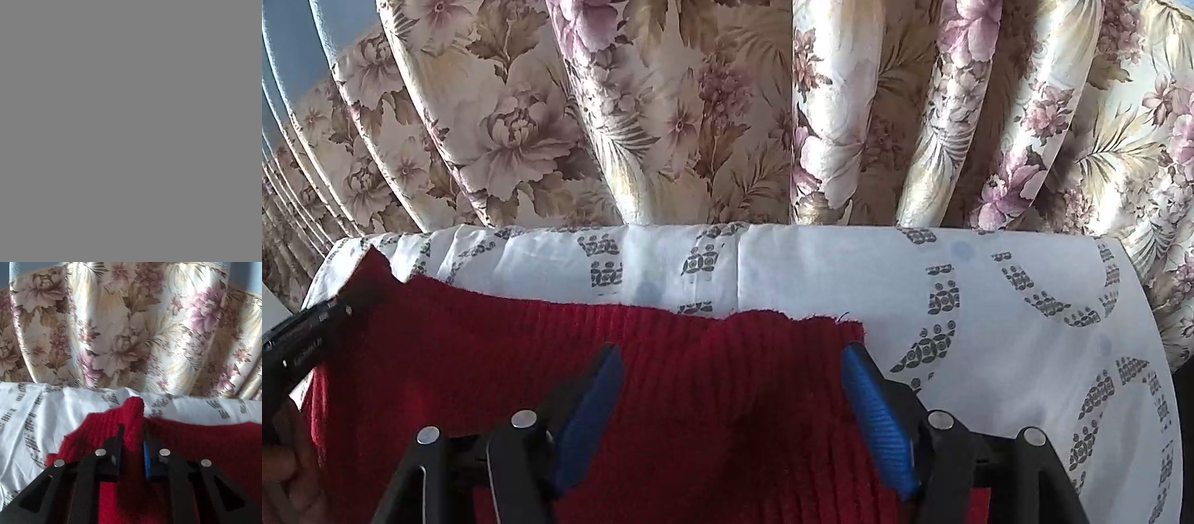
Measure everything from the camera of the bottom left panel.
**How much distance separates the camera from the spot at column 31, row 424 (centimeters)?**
16.9 centimeters.

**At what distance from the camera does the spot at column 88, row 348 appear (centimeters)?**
28.5 centimeters.

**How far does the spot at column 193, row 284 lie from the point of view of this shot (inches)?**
7.1 inches.

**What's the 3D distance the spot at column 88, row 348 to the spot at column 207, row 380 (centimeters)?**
43.5 centimeters.

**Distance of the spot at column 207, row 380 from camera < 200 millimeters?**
No.

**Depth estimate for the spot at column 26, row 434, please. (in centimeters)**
15.5 centimeters.

